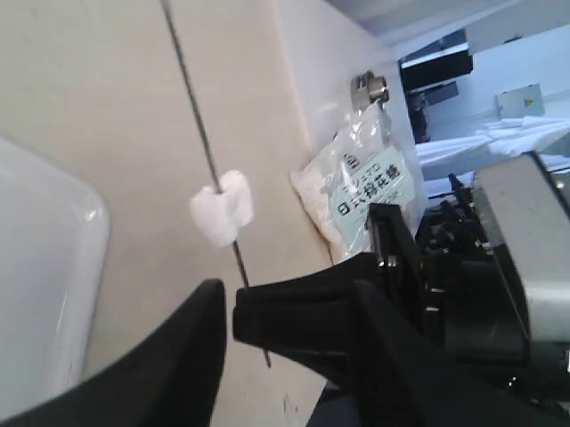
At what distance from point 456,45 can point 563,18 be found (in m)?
0.972

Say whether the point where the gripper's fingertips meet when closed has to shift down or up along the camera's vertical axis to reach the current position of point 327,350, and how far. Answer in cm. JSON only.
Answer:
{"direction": "down", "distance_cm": 2.5}

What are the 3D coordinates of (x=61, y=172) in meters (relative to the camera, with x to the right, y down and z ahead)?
(-0.160, -0.015, 0.319)

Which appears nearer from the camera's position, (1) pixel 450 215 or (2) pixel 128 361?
(2) pixel 128 361

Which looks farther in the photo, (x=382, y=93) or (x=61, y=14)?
(x=382, y=93)

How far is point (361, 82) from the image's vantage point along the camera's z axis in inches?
45.85

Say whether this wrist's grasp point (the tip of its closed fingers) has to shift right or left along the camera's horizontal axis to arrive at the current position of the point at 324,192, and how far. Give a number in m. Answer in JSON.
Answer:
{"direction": "right", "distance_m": 0.066}

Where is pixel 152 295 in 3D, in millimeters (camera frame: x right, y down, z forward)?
(-113, 88, 380)

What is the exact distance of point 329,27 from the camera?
1.121 m

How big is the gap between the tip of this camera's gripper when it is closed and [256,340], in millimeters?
62

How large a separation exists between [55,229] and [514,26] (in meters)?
5.056

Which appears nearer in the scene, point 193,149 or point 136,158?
point 136,158

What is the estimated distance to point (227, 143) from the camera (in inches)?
21.70

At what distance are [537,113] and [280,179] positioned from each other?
5.426 m

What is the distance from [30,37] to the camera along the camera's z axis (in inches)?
13.08

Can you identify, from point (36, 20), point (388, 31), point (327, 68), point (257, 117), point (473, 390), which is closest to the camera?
point (473, 390)

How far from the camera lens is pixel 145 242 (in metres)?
0.388

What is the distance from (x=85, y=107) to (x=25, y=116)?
5.7 centimetres

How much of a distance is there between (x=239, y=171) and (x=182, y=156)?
111 millimetres

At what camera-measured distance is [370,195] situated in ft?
2.454

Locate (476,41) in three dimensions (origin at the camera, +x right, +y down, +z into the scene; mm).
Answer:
(1977, -1565, 4547)

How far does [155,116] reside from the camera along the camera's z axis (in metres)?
0.439

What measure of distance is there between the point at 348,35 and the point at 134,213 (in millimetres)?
1115

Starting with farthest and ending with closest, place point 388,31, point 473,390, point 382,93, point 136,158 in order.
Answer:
point 388,31
point 382,93
point 136,158
point 473,390

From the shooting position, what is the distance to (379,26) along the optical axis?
5.575 ft

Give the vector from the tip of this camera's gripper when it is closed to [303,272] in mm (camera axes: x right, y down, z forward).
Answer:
(28, 87, 539)

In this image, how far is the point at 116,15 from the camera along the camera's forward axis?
0.423 meters
